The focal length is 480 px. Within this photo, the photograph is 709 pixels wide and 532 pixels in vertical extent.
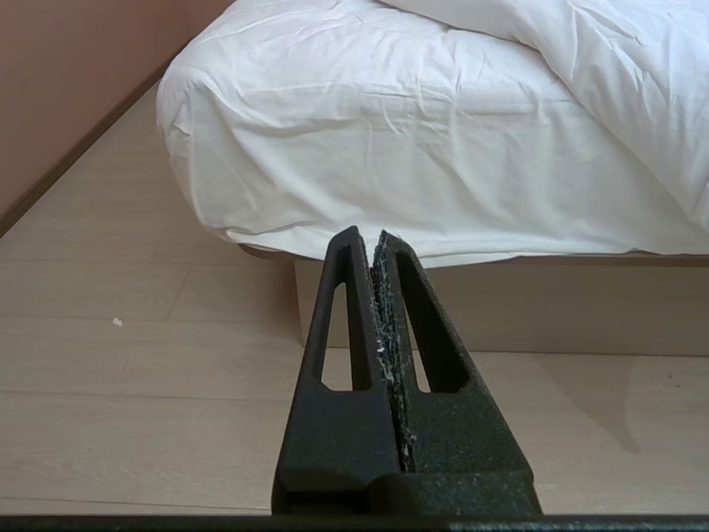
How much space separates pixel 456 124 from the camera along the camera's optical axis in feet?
2.017

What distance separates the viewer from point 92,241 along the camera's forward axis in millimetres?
1239

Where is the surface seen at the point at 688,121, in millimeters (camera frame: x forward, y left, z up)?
(525, -358, 155)

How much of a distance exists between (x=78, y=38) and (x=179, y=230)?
0.880m

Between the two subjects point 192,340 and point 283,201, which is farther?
point 192,340

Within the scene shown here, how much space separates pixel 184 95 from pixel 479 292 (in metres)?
0.568

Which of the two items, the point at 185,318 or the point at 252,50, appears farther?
the point at 185,318

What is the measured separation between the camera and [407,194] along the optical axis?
678 mm

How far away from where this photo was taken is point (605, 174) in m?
0.635

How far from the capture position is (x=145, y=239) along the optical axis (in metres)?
1.246

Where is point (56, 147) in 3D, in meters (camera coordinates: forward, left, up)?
(1.484, 0.950, 0.378)

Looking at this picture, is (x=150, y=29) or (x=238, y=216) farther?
(x=150, y=29)

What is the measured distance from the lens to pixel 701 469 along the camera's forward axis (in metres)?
0.786

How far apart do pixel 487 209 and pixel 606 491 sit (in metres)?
0.482

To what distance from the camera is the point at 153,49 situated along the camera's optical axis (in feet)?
7.090

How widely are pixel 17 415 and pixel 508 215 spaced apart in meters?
0.905

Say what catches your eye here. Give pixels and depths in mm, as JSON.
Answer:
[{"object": "duvet", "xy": [660, 96], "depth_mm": 532}]

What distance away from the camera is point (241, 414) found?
84.6 cm
